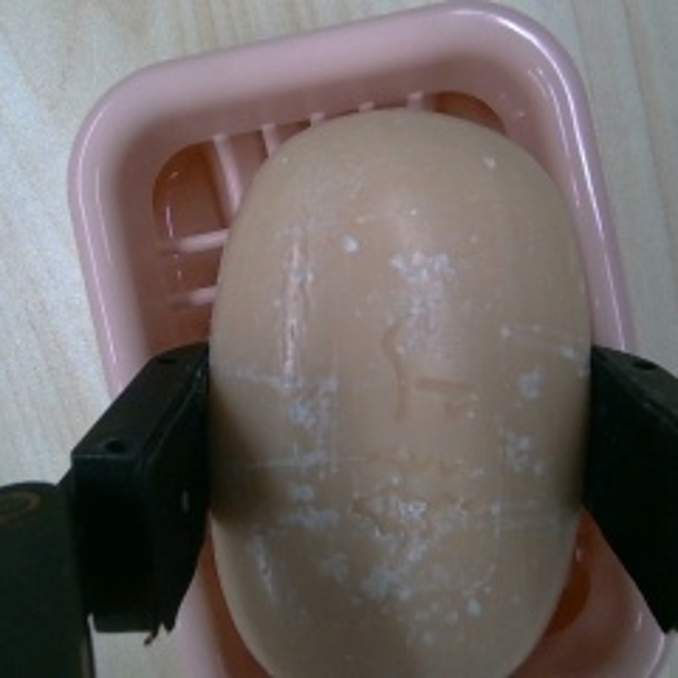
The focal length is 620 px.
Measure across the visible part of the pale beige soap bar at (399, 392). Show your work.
Actual size ≈ 4.8 cm
Opposite edges: (213, 392), (586, 392)
Apparent size = 586 − 213 = 373 px
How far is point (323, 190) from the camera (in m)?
0.07
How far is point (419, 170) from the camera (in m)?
0.07
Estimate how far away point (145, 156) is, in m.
0.10
